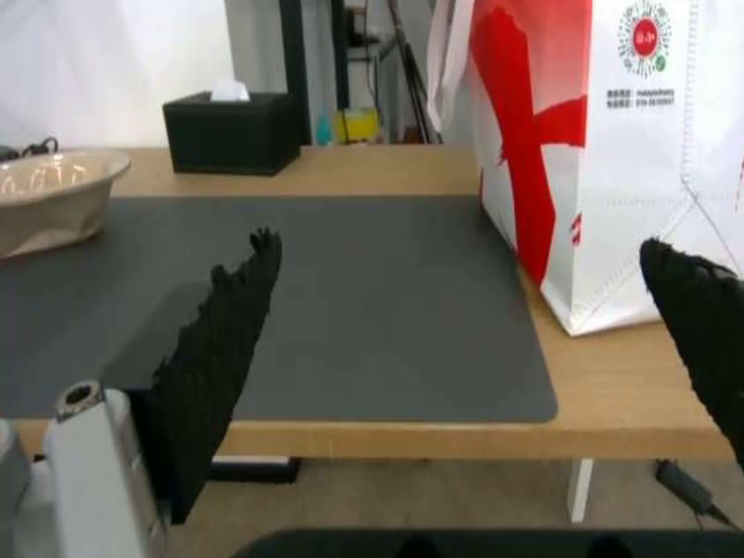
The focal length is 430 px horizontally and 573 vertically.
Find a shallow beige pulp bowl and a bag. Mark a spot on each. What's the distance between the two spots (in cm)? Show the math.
Shallow beige pulp bowl: pixel (54, 195), depth ≈ 48.7 cm
Bag: pixel (636, 67), depth ≈ 34.3 cm
Offset in the image plane ≈ 60.1 cm
Depth offset = 48.7 − 34.3 = 14.4 cm
Distance = √(offset in the image plane² + depth offset²) = √(60.1² + 14.4²) = 61.8 cm
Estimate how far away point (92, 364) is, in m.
0.384
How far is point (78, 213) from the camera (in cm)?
52.4
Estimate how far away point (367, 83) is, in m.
2.017
